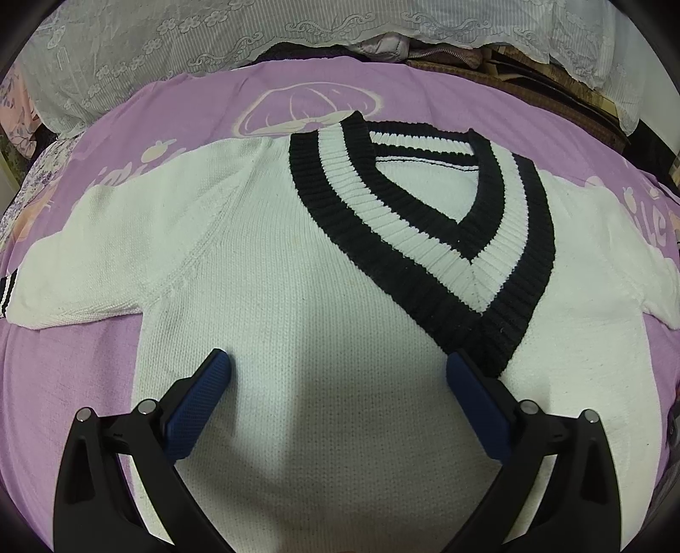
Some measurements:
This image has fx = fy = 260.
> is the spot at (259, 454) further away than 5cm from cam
yep
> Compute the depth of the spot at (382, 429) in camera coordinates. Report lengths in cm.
8.8cm
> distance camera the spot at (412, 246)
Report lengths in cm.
13.8cm
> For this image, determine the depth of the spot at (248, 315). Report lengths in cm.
11.7cm
